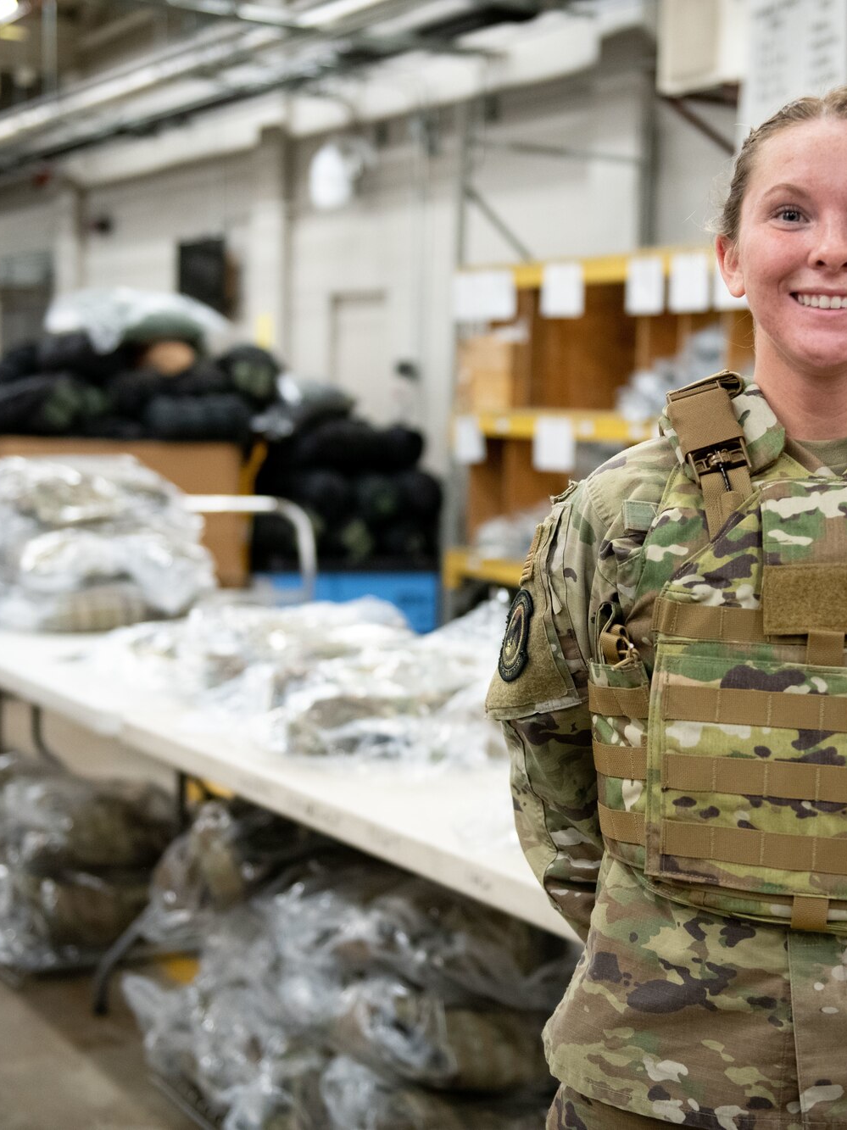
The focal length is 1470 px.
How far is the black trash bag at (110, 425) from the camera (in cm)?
655.5
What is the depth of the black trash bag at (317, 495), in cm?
716.8
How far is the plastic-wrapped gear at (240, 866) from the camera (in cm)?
288.3
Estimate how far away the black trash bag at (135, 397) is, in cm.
669.1
